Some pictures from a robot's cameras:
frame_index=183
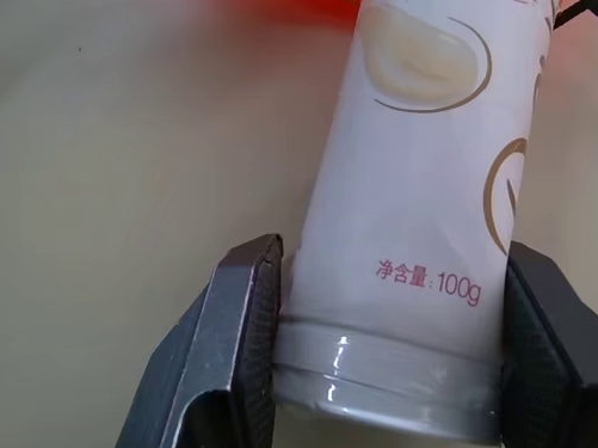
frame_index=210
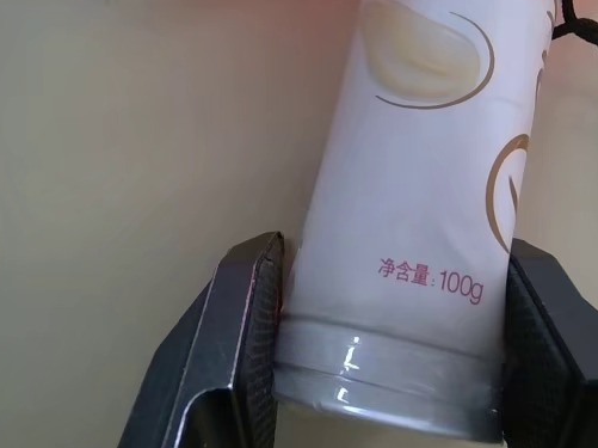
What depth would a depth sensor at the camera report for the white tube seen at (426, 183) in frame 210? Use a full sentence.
From the lens, the white tube seen at (426, 183) in frame 210 is about 7.7cm away.
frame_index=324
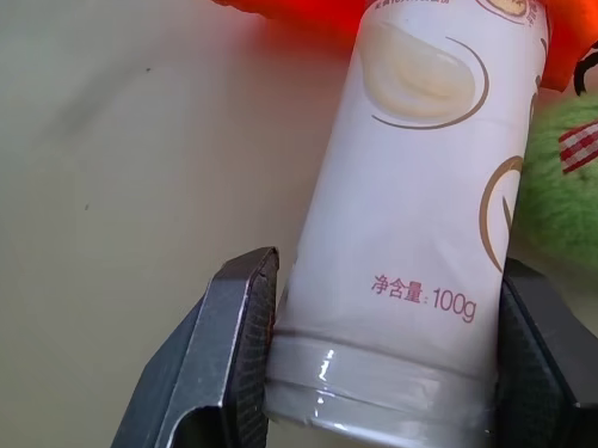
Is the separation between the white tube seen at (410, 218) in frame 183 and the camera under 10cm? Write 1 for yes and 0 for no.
1
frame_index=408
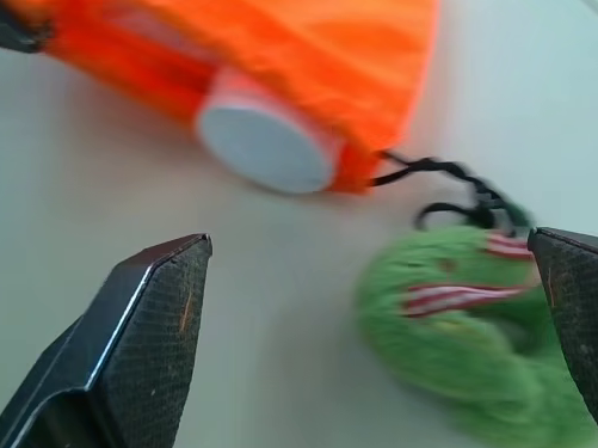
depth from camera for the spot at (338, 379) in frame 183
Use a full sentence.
The distance from the camera to the spot at (338, 379) in frame 183 is 6.9cm.
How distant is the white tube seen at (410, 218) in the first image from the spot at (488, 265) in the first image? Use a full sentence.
The direct distance between the spot at (488, 265) in the first image and the white tube seen at (410, 218) in the first image works out to 1.5cm.
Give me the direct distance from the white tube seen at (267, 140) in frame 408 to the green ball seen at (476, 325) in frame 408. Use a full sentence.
The white tube seen at (267, 140) in frame 408 and the green ball seen at (476, 325) in frame 408 sit about 7.7cm from each other.
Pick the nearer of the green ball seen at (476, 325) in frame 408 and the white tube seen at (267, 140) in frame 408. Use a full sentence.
Of the green ball seen at (476, 325) in frame 408 and the white tube seen at (267, 140) in frame 408, nearest the camera position is the green ball.
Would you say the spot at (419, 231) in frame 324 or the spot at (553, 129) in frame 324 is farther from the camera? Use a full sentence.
Of the spot at (419, 231) in frame 324 and the spot at (553, 129) in frame 324, the one sitting further away is the spot at (553, 129) in frame 324.
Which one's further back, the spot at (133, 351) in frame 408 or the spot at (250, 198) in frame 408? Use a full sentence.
Of the spot at (133, 351) in frame 408 and the spot at (250, 198) in frame 408, the more remote from the camera is the spot at (250, 198) in frame 408.
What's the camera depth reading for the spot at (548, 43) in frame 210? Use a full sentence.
The image puts the spot at (548, 43) in frame 210 at a depth of 9.6cm.
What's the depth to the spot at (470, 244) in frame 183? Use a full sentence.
Seen from the camera, the spot at (470, 244) in frame 183 lies at a depth of 7.4cm.
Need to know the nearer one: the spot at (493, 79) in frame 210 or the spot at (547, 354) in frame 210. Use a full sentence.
Between the spot at (493, 79) in frame 210 and the spot at (547, 354) in frame 210, the lens is nearest to the spot at (547, 354) in frame 210.
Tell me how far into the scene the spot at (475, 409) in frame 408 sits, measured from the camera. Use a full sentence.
Seen from the camera, the spot at (475, 409) in frame 408 lies at a depth of 11.9cm.
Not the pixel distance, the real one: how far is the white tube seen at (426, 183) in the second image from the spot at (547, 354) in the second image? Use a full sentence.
The 3D distance between the white tube seen at (426, 183) in the second image and the spot at (547, 354) in the second image comes to 3.2cm.
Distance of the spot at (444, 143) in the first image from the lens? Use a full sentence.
The spot at (444, 143) in the first image appears at a camera distance of 7.9cm.
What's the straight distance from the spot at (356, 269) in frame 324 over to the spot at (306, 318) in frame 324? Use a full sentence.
The vector from the spot at (356, 269) in frame 324 to the spot at (306, 318) in frame 324 has a length of 1.1cm.
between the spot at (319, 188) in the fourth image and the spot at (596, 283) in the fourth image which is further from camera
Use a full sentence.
Measured from the camera, the farther of the spot at (319, 188) in the fourth image and the spot at (596, 283) in the fourth image is the spot at (319, 188) in the fourth image.
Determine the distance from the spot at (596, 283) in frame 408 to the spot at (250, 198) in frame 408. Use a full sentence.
The Euclidean distance from the spot at (596, 283) in frame 408 to the spot at (250, 198) in frame 408 measures 11.1cm.
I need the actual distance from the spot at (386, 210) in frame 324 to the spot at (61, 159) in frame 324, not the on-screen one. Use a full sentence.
The distance separating the spot at (386, 210) in frame 324 and the spot at (61, 159) in frame 324 is roughly 14.4cm.
